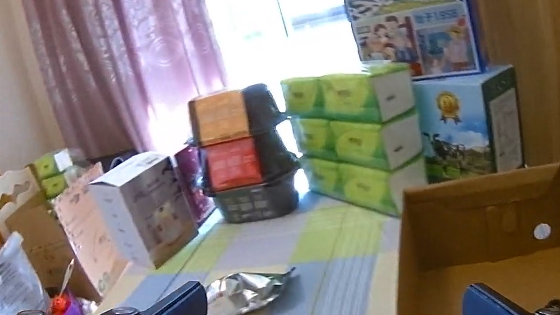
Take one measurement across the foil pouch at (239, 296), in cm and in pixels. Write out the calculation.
Actual size ≈ 6.0 cm
Opposite edges: (228, 275), (248, 312)
Apparent size = √((248 - 228)² + (312 - 275)²) = 42 px
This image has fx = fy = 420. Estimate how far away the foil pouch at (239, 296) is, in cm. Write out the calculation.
Depth = focal length × actual size / apparent size = 420 × 6.0 / 42 = 60.0 cm
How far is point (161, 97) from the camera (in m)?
1.69
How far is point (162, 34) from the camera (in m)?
1.60
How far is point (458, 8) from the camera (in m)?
0.63
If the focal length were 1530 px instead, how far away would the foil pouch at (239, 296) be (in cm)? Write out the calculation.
Depth = focal length × actual size / apparent size = 1530 × 6.0 / 42 = 218.6 cm
